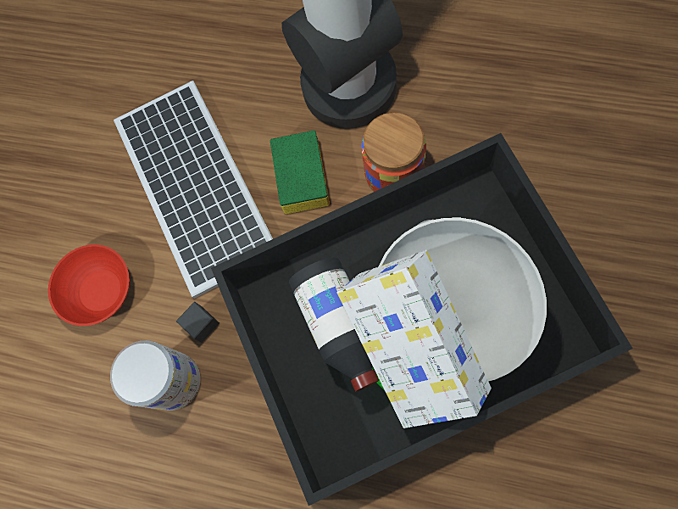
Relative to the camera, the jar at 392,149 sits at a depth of 0.771m.
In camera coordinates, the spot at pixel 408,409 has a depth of 0.692m.
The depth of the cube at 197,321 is 0.799m.
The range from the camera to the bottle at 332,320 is 0.706m.
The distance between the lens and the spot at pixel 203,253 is 0.846m.
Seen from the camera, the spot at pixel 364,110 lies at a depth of 0.862m.
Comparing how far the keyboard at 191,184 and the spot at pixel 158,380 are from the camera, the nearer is the spot at pixel 158,380.
